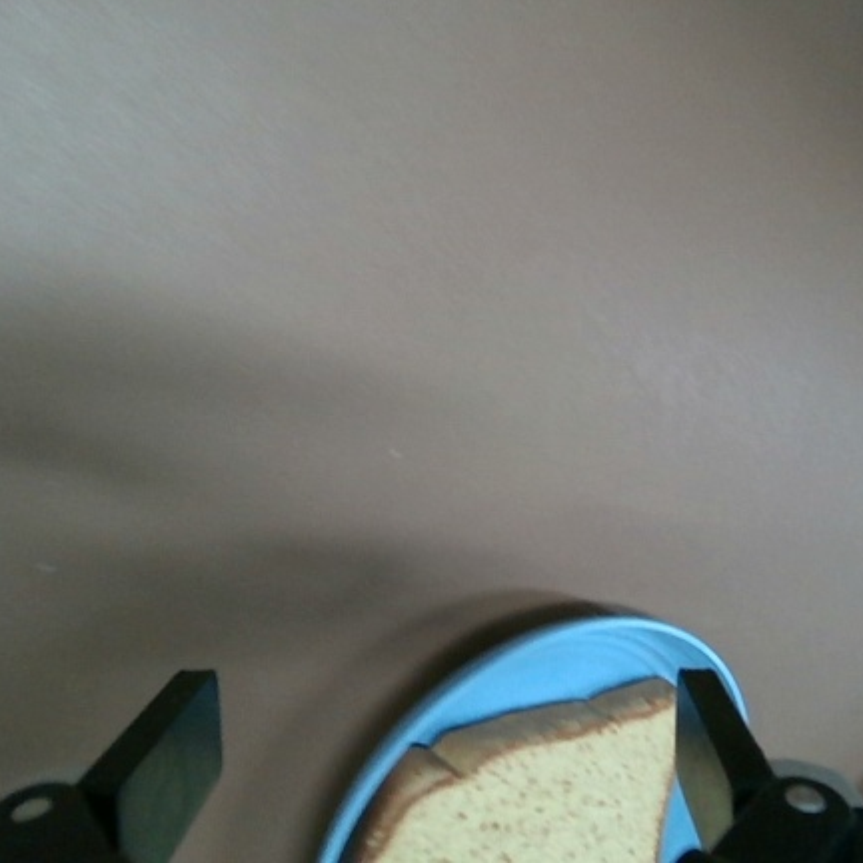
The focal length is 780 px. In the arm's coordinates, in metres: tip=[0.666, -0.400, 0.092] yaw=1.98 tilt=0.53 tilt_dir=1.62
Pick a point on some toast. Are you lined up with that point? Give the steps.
Toast: pixel (554, 800)
Where the gripper would land: (319, 519)
Gap right in the image: about 0.072 m
Gap up in the image: about -0.123 m
Image right, in the arm's axes = (cos(yaw), sin(yaw)) = (cos(1.98), sin(1.98)) = (-0.398, 0.917)
Image up, in the arm's axes = (-sin(yaw), cos(yaw)) = (-0.917, -0.398)
Move = gap right * image right + gap up * image up = 0.072 * (-0.398, 0.917) + (-0.123) * (-0.917, -0.398) = (0.084, 0.115) m
Goal = tip + move = (0.666, -0.400) + (0.084, 0.115) = (0.750, -0.285) m
Distance to move = sqrt(0.084^2 + 0.115^2) = 0.142 m
Lined up (within 0.02 m)? 0.142 >= 0.02, so no
